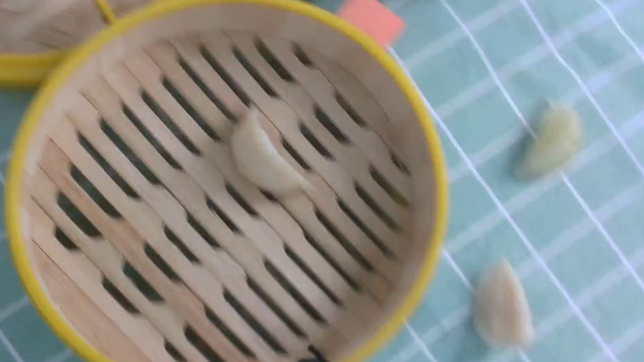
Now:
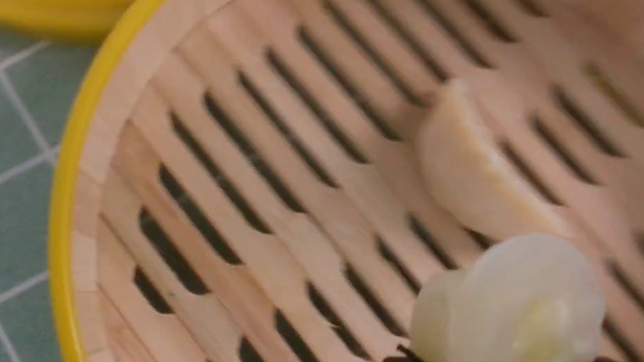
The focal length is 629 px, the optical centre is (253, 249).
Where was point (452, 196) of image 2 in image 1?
[251, 172]
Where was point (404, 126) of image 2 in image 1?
[224, 132]
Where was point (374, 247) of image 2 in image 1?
[204, 203]
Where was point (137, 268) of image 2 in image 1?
[56, 227]
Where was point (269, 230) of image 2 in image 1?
[140, 198]
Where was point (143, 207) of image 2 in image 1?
[59, 190]
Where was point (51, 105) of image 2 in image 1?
out of view
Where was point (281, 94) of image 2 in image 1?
[144, 116]
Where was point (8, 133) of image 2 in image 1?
out of view
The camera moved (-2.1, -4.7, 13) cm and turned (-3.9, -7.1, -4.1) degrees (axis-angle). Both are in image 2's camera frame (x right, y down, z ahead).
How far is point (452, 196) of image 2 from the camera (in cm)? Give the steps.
In image 1: (251, 172)
Lens distortion: small
With the camera's turn undone = (251, 172) rotated by (3.9, 7.1, 4.1) degrees = (337, 130)
Parallax in x = 337 - 452 = -115 px
Pixels from centre = 337 - 253 = 84 px
Depth = (focal length * move right - pixels from centre * move ahead) / parallax = (629 * (-2.1) - 84 * 13) / (-115) = (-1320.9 - 1092) / (-115) = -2412.9 / (-115) = 21.0 cm
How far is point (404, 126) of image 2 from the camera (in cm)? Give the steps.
In image 1: (224, 132)
Lens distortion: small
With the camera's turn undone = (224, 132) rotated by (3.9, 7.1, 4.1) degrees = (312, 88)
Parallax in x = 312 - 404 = -92 px
Pixels from centre = 312 - 253 = 59 px
Depth = (focal length * move right - pixels from centre * move ahead) / parallax = (629 * (-2.1) - 59 * 13) / (-92) = (-1320.9 - 767) / (-92) = -2087.9 / (-92) = 22.7 cm
